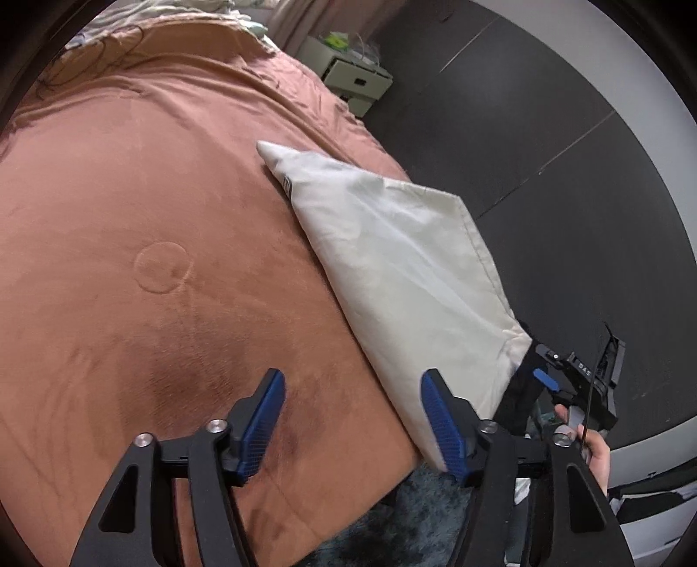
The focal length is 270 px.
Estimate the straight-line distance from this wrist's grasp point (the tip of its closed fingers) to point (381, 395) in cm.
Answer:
15.7

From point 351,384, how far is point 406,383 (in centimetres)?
5.4

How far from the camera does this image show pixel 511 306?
108.6cm

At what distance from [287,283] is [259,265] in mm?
34

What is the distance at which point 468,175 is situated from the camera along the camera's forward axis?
1060 millimetres

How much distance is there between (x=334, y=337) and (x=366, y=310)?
4.3cm

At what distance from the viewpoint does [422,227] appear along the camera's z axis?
366 mm

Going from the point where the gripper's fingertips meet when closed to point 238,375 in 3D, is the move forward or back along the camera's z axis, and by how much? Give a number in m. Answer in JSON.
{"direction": "forward", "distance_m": 0.075}

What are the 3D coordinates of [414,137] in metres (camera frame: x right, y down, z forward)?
(0.344, -0.880, 1.197)

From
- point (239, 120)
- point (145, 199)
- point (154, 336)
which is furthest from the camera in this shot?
point (239, 120)

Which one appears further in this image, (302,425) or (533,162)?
(533,162)

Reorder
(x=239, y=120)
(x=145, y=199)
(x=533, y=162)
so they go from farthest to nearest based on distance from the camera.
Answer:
1. (x=533, y=162)
2. (x=239, y=120)
3. (x=145, y=199)

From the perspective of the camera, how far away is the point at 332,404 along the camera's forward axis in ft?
0.785

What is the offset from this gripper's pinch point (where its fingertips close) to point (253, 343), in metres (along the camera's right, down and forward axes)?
(-0.084, 0.000, 0.093)

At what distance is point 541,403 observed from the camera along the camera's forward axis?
3.335ft

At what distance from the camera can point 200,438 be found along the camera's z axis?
0.066 metres

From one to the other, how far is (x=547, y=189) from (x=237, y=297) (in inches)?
45.93

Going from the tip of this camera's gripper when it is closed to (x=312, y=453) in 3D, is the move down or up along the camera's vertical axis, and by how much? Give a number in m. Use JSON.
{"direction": "down", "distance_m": 0.098}

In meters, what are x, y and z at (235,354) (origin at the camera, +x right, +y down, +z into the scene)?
(-0.097, 0.044, 0.210)

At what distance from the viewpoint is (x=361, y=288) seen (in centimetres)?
26.0

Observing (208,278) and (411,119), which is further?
(411,119)

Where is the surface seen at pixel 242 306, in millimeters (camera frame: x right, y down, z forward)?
(-97, 3, 230)

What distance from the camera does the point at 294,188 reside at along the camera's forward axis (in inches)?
10.82

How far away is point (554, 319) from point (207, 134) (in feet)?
4.308

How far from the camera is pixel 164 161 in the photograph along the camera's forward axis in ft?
0.768

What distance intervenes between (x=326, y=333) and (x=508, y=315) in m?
0.332

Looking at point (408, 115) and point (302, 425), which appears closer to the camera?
point (302, 425)
